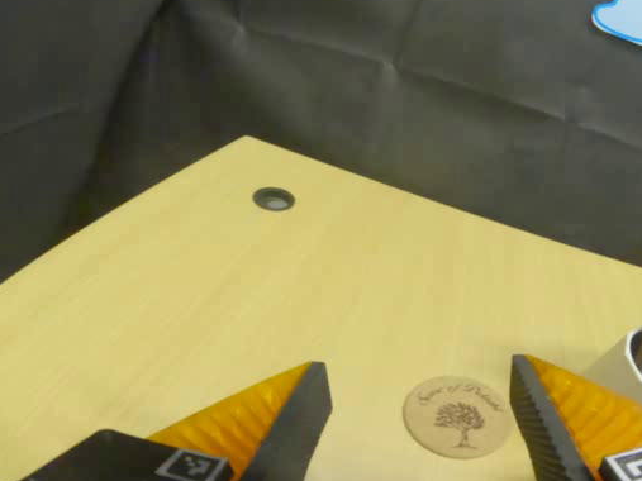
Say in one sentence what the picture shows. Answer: A gripper with orange ribbed fingers is held over a pale wooden table that has a round disc with a tree design on it.
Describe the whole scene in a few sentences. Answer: A pale wood-coloured tabletop stands in front of a dark, creased sheet. On it are a round tan disc printed with a tree and some lettering, and a white cylindrical object partly cut off at the right edge. Two gripper fingers with orange ribbed pads and black-and-white markers reach in from the bottom of the view.
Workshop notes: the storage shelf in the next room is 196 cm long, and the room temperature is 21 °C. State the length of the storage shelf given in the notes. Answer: 196 cm
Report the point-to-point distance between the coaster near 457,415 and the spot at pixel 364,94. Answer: That's roughly 64.3 cm.
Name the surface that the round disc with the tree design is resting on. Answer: The pale wooden tabletop
